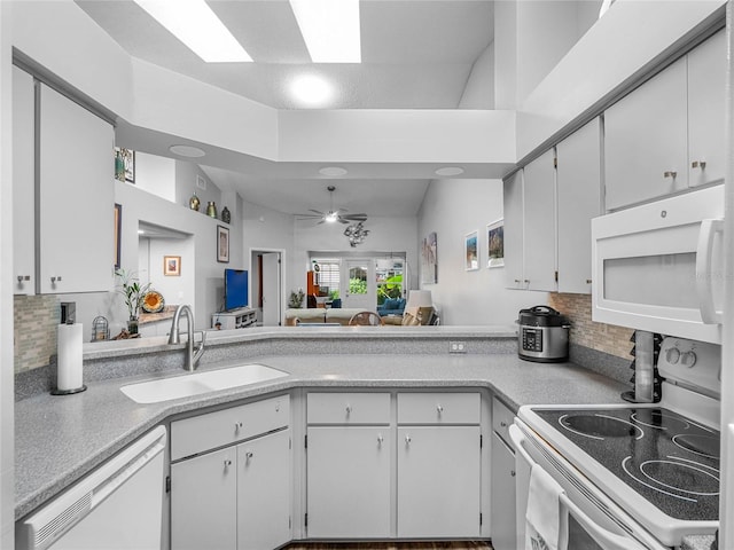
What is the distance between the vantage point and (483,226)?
3932 millimetres

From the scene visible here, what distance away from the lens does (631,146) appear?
139 cm

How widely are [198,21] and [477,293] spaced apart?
349 cm

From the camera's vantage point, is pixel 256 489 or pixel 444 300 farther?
pixel 444 300

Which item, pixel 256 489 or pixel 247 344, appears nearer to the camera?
pixel 256 489

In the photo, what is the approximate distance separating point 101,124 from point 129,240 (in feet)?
11.3

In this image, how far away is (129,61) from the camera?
68.9 inches

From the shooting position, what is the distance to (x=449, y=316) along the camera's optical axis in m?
5.64

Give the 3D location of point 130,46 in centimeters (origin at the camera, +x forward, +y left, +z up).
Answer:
(344, 207, 200)

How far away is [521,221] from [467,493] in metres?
1.50

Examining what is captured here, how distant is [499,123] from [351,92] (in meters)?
2.45

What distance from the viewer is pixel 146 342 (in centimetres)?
218

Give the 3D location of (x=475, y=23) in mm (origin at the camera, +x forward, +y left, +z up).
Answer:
(3086, -852, 1978)

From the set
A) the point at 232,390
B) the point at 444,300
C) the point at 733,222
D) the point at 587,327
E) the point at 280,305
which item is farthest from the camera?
the point at 280,305

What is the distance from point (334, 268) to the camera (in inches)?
385

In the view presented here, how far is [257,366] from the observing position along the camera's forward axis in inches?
90.0

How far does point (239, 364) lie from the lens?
2258mm

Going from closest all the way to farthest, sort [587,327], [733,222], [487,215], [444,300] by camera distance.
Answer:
[733,222]
[587,327]
[487,215]
[444,300]

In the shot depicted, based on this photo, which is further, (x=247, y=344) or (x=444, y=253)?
(x=444, y=253)

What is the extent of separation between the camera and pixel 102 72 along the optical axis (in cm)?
158

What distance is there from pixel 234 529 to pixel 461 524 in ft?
3.62

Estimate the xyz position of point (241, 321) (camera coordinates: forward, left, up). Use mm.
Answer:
(7309, 2337, -864)

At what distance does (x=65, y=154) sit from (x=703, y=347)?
2296 mm
